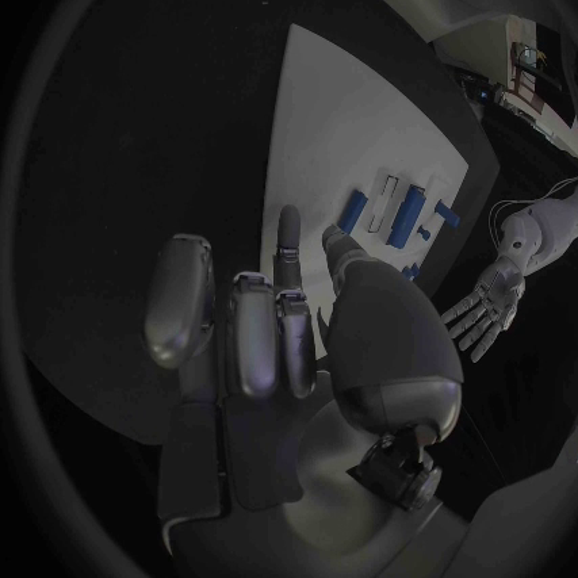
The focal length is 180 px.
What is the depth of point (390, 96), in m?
0.135
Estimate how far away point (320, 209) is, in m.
0.165
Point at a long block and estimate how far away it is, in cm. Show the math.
Location: (410, 213)
Edge pixels: (393, 245), (419, 189)
Size in pixels = √((419 − 393)² + (245 − 189)²) = 62 px
Actual size ≈ 6.5 cm
Depth = focal length × actual size ÷ size in pixels = 180 × 6.5 ÷ 62 = 18.9 cm
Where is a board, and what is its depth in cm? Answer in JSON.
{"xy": [333, 107], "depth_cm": 11.9}
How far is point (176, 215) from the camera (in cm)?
10.3
